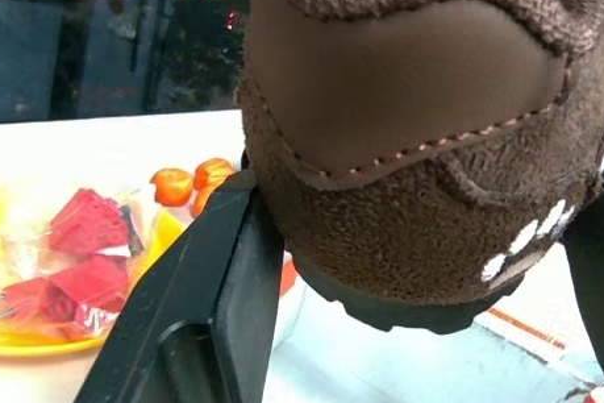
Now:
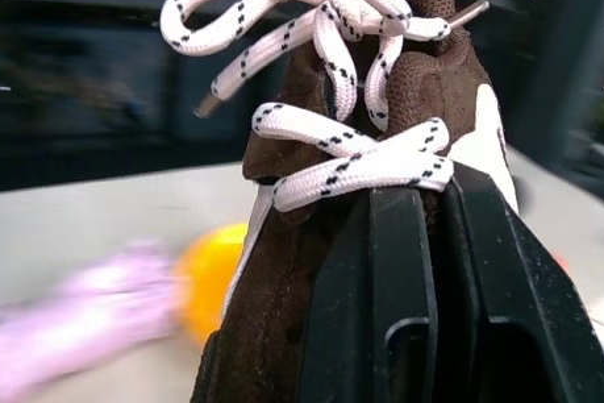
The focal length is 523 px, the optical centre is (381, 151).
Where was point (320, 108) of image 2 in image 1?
moved
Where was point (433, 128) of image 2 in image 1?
moved
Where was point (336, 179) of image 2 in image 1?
moved
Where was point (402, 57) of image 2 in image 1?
moved
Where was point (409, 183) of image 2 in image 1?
moved
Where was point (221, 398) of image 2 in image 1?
on the gripper
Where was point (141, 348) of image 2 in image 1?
out of view
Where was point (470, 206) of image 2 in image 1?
on the gripper
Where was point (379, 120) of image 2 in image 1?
moved
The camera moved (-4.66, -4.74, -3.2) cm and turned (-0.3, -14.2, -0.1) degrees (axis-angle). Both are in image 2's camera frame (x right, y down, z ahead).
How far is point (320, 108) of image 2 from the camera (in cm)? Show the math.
Match in image 1: it moved, so can't triangulate
Depth ~ 9.6 cm
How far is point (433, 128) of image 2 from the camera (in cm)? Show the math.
Match in image 1: it moved, so can't triangulate
Depth ~ 8.8 cm
